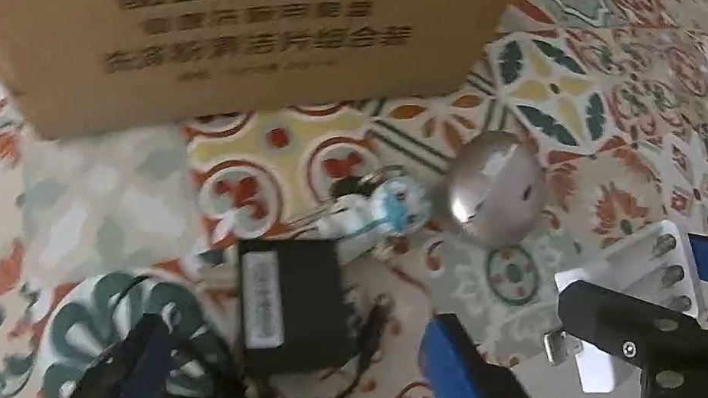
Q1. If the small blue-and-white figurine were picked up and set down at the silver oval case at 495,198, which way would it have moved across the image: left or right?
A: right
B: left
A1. A: right

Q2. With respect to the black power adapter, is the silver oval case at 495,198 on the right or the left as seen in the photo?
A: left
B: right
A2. B: right

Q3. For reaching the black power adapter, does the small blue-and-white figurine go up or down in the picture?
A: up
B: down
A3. B: down

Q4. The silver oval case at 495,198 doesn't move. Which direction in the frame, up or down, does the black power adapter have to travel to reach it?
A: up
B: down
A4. A: up

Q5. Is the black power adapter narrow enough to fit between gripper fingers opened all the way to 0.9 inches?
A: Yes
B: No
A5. B: No

